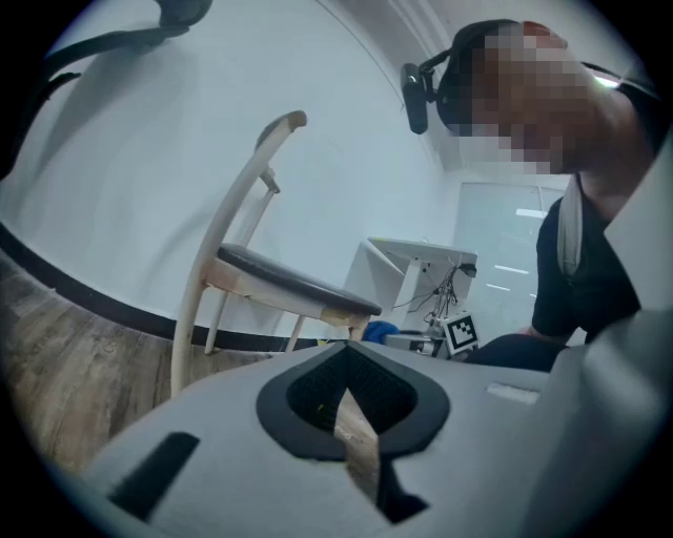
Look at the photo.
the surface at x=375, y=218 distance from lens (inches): 40
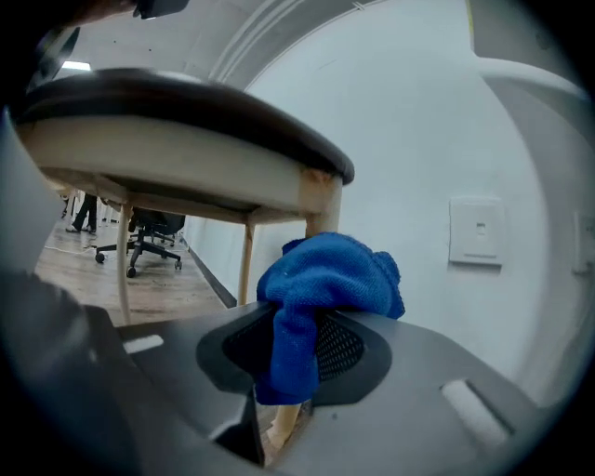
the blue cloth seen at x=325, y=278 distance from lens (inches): 3
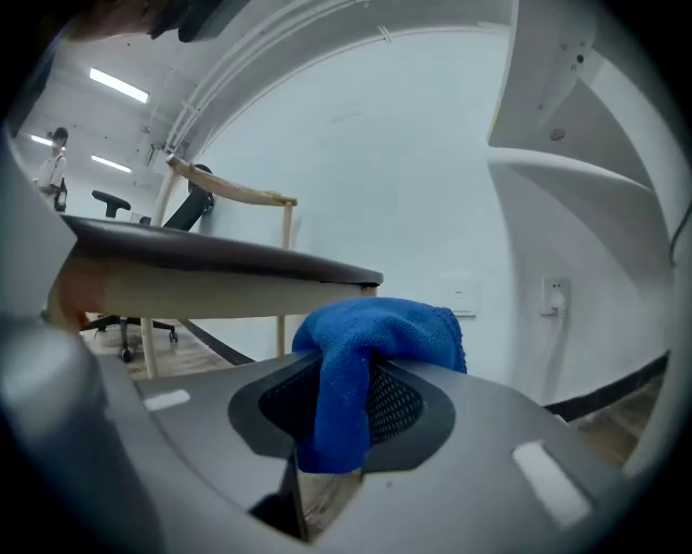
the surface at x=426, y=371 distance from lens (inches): 3
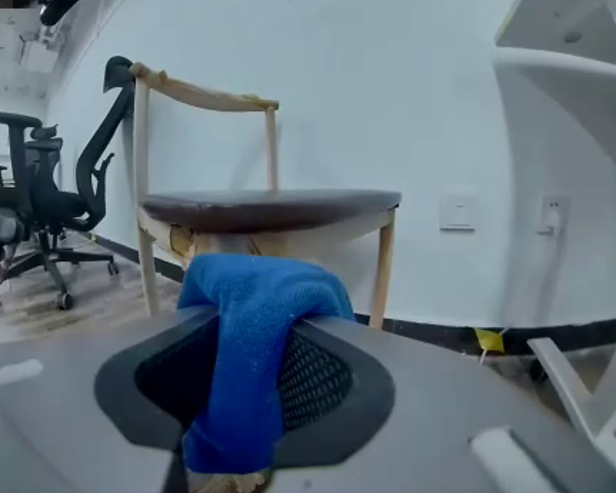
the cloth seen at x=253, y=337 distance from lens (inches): 3
